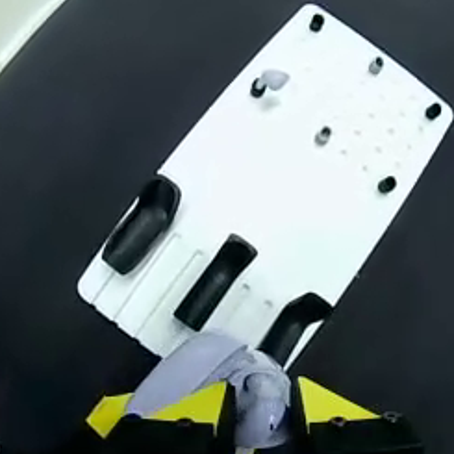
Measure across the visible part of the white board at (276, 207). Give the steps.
Physical span ≈ 15.7 cm
Edge pixels: (186, 139), (359, 270)
Span in pixels = sqrt((359 - 186)^2 + (270 - 139)^2) = 217 px
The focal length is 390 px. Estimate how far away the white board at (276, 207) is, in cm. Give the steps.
Depth = focal length * physical span / span in pixels = 390 * 15.7 / 217 = 28.2 cm
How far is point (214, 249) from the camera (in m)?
0.27
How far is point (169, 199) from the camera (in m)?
0.24
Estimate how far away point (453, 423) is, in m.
0.29
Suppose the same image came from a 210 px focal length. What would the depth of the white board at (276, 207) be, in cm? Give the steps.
Depth = focal length * physical span / span in pixels = 210 * 15.7 / 217 = 15.2 cm
